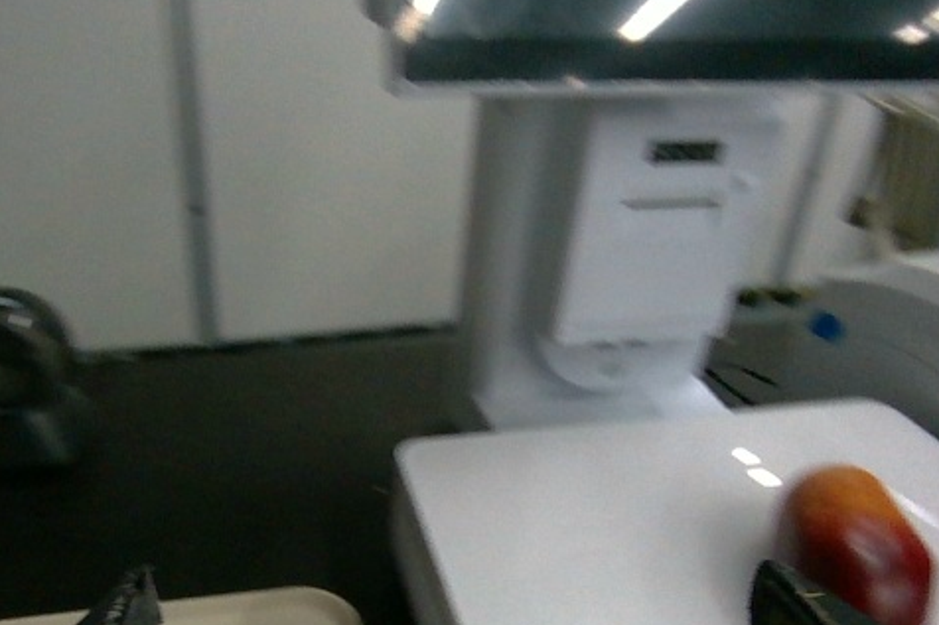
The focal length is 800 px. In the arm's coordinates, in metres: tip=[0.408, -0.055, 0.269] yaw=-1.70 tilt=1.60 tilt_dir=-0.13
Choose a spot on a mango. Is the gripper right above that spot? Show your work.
Mango: pixel (855, 545)
Going straight down, the gripper lands: below the image
Error right in the image ≈ 0.210 m
Error up in the image ≈ 0.201 m
Image right, in the arm's axes = (cos(yaw), sin(yaw)) = (cos(-1.70), sin(-1.70)) = (-0.129, -0.992)
Image up, in the arm's axes = (-sin(yaw), cos(yaw)) = (0.992, -0.129)
Move = error right × image right + error up × image up = 0.210 × (-0.129, -0.992) + 0.201 × (0.992, -0.129) = (0.172, -0.234) m
Target = tip + move = (0.408, -0.055) + (0.172, -0.234) = (0.580, -0.289) m
Distance to move = √(0.172² + (-0.234)²) = 0.290 m
Lined up (within 0.02 m)? 0.290 ≥ 0.02, so no
